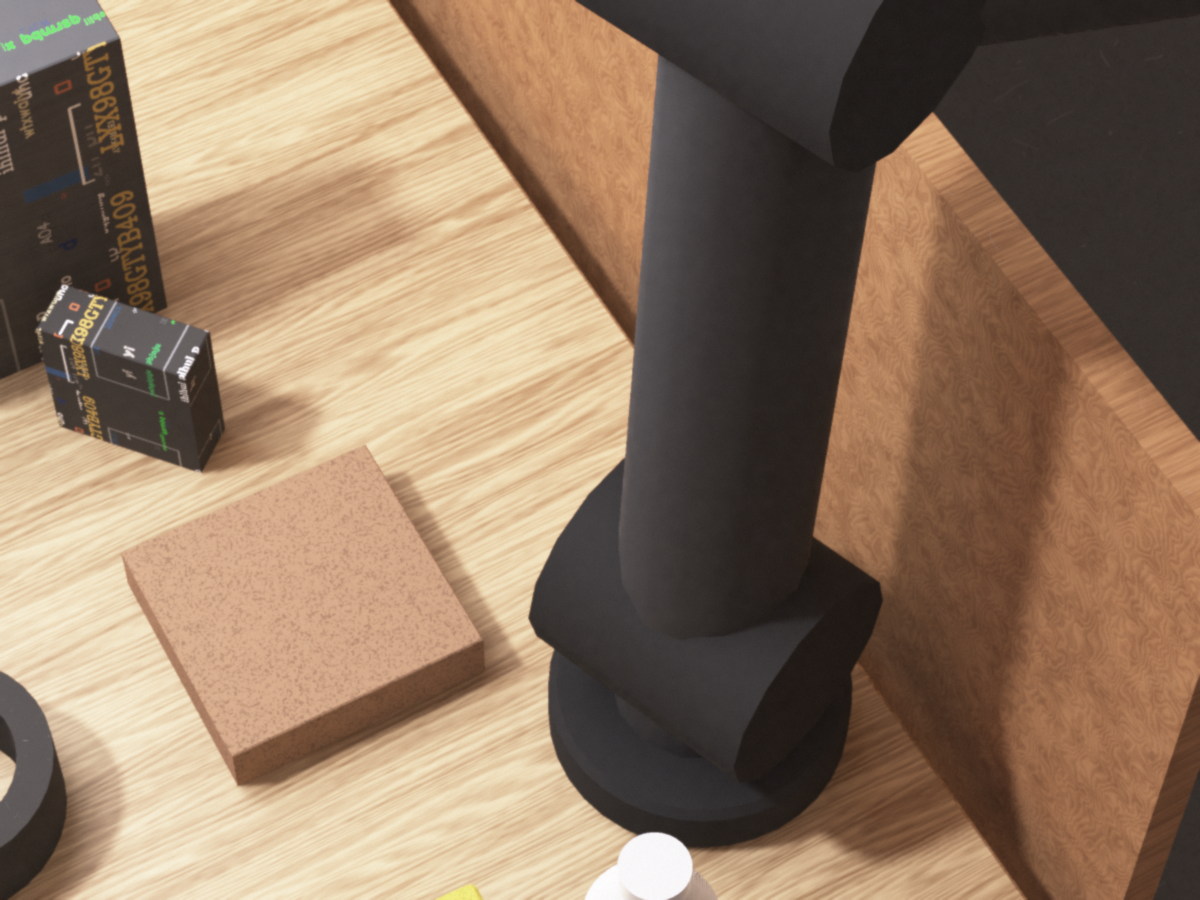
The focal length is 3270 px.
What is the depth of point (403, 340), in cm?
166.2
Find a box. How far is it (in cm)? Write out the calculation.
Pixel: (303, 613)
Opposite edges: (175, 671), (430, 552)
Apparent size = sqrt((430 - 175)^2 + (671 - 552)^2) = 281 px
Physical size ≈ 13.3 cm
Distance = focal length * physical size / apparent size = 3270 * 13.3 / 281 = 154.8 cm
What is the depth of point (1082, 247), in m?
2.631
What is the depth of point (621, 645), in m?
1.424
